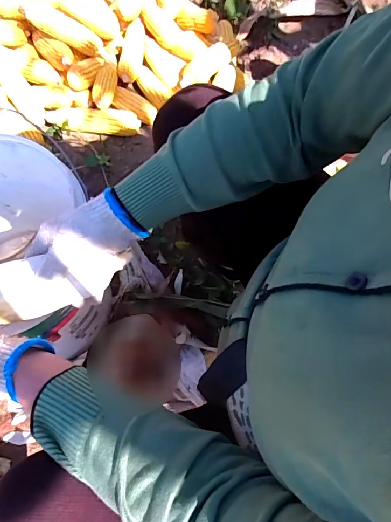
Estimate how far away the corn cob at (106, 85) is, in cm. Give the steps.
Endpoints: (111, 62), (98, 108)
Real span: about 11.3 cm
Span in pixels = sqrt((111 - 98)^2 + (108 - 62)^2) = 48 px
Focal length: about 370 px
Distance = focal length * real span / span in pixels = 370 * 11.3 / 48 = 87.1 cm
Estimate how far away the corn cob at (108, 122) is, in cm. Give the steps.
Endpoints: (66, 118), (141, 124)
Real span: about 17.9 cm
Span in pixels = sqrt((141 - 66)^2 + (124 - 118)^2) = 75 px
Distance = focal length * real span / span in pixels = 370 * 17.9 / 75 = 88.3 cm
